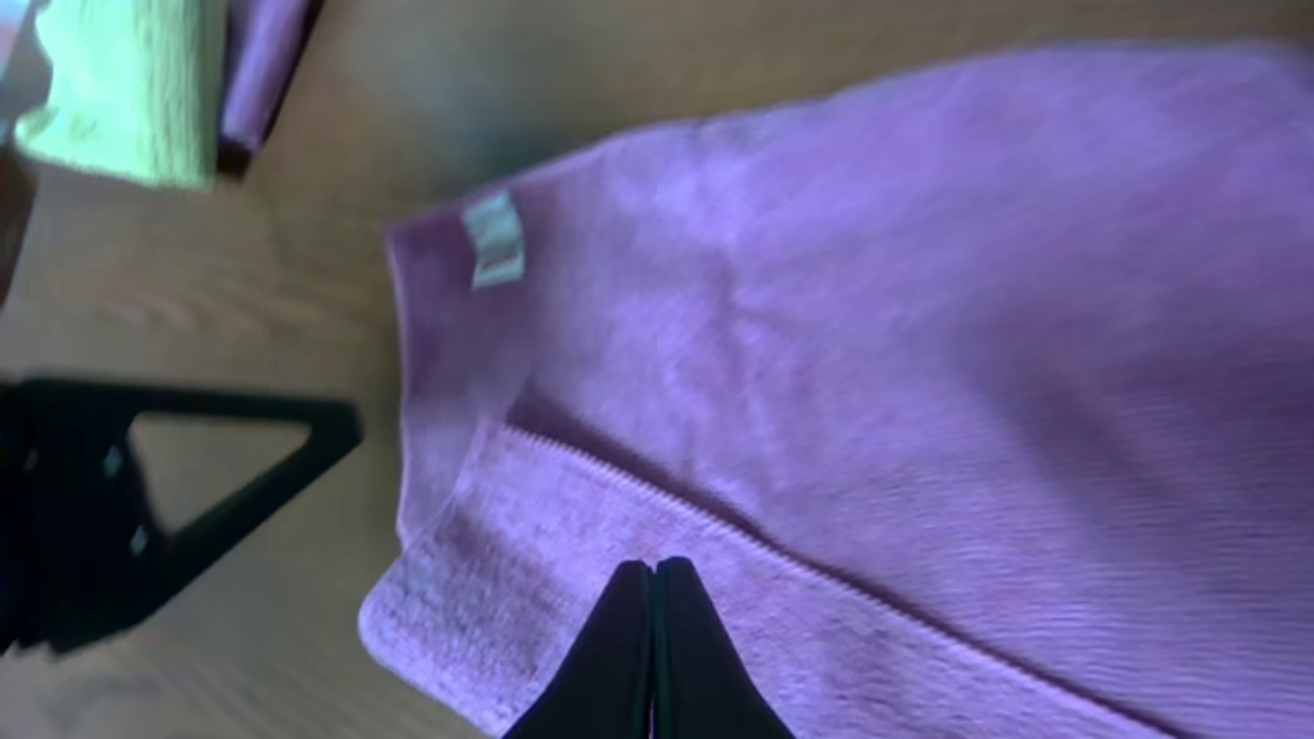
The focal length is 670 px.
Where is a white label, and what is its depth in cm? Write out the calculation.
Pixel: (489, 218)
Endpoints: (488, 198), (501, 281)
Apparent span = √((501 - 488)² + (281 - 198)²) = 84 px
Physical span ≈ 3.5 cm
Distance = focal length · physical span / apparent span = 670 · 3.5 / 84 = 27.9 cm
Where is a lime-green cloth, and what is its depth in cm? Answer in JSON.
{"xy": [126, 124], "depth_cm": 37.1}
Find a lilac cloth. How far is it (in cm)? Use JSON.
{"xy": [253, 93], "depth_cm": 37.7}
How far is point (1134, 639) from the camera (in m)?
0.150
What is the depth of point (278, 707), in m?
0.279
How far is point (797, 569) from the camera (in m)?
0.189
